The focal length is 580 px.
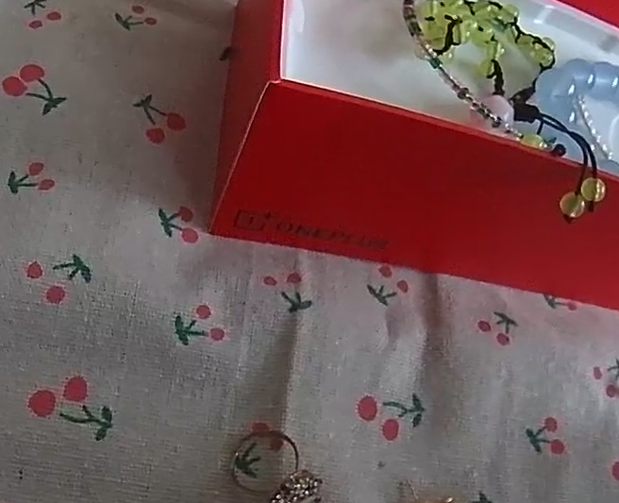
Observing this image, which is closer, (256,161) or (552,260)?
(256,161)

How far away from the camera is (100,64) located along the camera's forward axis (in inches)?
7.45

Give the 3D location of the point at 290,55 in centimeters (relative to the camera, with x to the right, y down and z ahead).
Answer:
(-0.5, -4.8, 16.6)

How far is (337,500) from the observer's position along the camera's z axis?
0.498ft

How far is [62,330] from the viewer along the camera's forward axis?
15.1cm

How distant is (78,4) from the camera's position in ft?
0.652

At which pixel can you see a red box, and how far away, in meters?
(465, 230), 0.176 meters

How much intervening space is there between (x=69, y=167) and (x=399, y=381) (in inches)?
3.98

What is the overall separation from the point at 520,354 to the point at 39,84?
154mm

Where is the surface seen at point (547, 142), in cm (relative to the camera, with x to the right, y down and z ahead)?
(6.2, -3.1, 17.6)

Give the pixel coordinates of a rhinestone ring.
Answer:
[276,476]

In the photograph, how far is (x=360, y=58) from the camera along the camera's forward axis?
176mm

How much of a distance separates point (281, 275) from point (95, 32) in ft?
0.310

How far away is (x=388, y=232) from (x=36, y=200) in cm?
8.9

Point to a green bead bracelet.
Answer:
(485,18)

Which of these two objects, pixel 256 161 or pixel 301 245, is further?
pixel 301 245

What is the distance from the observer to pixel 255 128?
14.6cm

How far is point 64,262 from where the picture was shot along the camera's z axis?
15.7cm

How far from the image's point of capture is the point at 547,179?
0.512ft

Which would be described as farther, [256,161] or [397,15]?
[397,15]
